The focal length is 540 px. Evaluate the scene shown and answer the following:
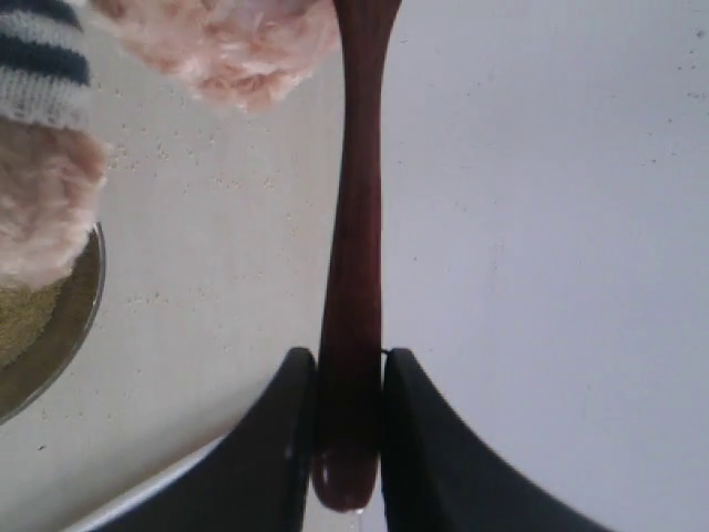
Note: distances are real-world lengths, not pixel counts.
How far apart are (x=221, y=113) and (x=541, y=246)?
0.942 feet

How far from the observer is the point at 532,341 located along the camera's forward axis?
1.651 feet

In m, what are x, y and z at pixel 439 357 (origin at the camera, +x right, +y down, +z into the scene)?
(0.091, 0.121, 0.573)

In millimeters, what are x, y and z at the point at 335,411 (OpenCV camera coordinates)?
(-3, 32, 103)

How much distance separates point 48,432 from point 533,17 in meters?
0.45

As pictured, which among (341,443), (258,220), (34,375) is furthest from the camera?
(258,220)

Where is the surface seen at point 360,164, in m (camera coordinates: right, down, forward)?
(0.002, -0.016, 0.115)

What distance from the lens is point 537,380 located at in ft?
1.67

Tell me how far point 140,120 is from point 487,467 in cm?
32.8

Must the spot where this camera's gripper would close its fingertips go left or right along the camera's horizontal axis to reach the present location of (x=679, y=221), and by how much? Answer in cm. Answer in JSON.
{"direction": "right", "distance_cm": 24.1}

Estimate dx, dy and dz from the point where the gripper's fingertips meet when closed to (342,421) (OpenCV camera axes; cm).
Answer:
(-0.1, 0.2, -1.8)

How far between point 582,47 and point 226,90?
31.7 cm

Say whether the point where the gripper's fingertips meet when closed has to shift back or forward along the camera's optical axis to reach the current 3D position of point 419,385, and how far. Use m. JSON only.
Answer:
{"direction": "back", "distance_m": 0.022}

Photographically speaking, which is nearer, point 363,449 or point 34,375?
point 363,449

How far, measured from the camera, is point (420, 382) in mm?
99

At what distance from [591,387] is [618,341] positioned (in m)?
0.05

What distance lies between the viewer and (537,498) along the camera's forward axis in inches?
2.63

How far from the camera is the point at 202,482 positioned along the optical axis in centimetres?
6.9

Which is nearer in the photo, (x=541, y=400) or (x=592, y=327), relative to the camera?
(x=592, y=327)

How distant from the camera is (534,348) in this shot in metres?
0.50

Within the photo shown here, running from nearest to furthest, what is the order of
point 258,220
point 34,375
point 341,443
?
point 341,443 → point 34,375 → point 258,220

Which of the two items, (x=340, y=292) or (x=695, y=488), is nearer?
(x=340, y=292)

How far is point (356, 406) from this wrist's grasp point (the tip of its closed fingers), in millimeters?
17

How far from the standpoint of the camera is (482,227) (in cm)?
50.4

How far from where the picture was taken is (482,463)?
0.247 feet

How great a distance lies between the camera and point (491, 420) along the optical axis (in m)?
0.55

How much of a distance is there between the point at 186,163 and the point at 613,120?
0.32 meters
